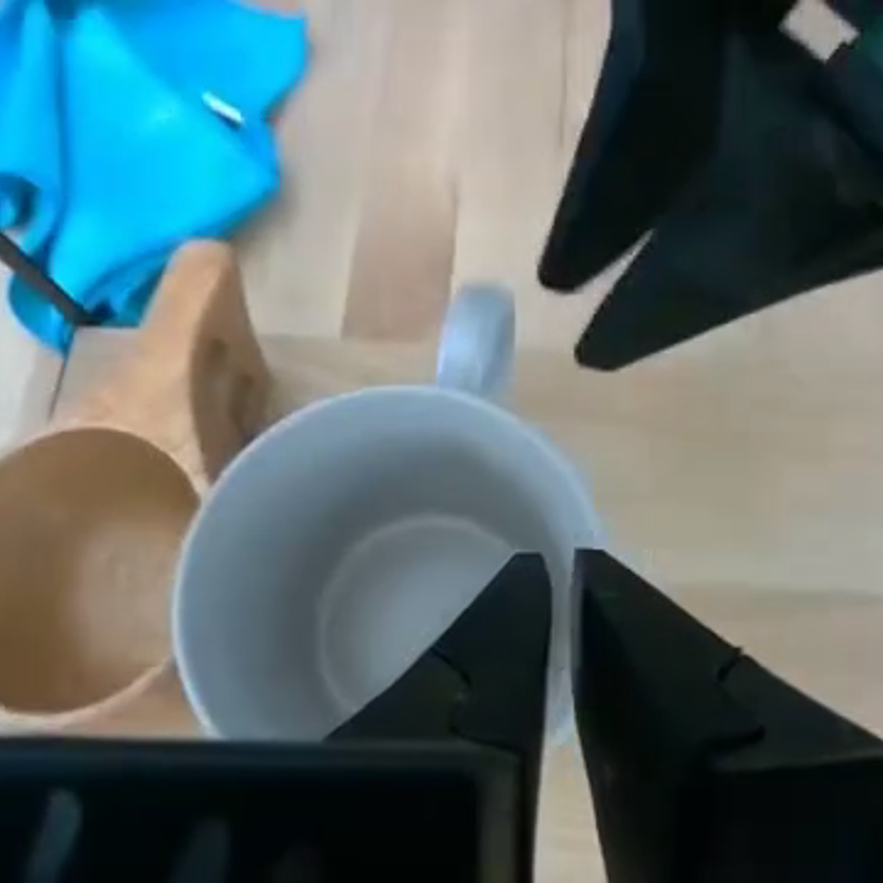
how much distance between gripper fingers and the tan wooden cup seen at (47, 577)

20.6 centimeters

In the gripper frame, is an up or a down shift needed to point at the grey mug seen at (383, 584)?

down

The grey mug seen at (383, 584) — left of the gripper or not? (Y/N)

Y

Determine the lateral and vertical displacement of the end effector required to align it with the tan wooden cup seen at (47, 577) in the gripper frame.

left: 14.9 centimeters and down: 6.9 centimeters

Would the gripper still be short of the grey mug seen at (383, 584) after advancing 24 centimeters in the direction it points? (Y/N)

N

